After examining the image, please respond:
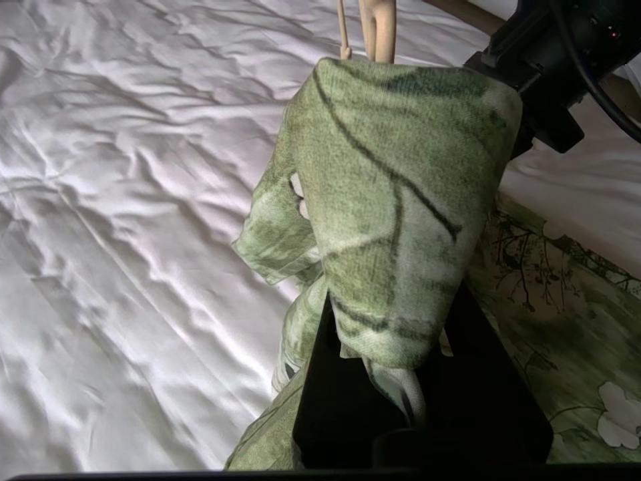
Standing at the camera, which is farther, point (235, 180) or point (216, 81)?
point (216, 81)

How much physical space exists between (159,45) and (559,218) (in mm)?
537

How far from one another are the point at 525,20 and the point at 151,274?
0.344 m

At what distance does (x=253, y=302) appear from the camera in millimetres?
370

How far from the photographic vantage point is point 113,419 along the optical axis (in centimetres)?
32.8

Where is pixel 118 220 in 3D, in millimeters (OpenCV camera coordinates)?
(-193, -19, 429)

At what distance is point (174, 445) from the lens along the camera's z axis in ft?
1.041

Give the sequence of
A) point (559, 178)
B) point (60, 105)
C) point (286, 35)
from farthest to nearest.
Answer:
point (286, 35), point (60, 105), point (559, 178)

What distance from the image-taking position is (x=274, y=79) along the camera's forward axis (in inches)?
21.42

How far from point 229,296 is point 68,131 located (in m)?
0.289

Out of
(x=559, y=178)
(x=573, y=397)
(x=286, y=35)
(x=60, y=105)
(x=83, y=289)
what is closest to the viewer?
(x=573, y=397)

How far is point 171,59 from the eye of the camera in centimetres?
57.3

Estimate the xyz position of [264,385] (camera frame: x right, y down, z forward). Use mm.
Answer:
(-43, 112, 334)

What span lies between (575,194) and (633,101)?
739mm

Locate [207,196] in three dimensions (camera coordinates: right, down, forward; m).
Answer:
(-0.111, -0.043, 0.438)

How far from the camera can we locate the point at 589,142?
1.561ft

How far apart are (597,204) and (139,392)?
0.456 meters

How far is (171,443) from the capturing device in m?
0.317

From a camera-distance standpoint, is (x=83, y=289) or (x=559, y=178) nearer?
(x=83, y=289)

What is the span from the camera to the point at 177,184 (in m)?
0.450

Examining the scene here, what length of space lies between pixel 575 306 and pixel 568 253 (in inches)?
2.16

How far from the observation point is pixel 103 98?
53.1 centimetres

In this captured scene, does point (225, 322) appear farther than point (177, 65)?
No
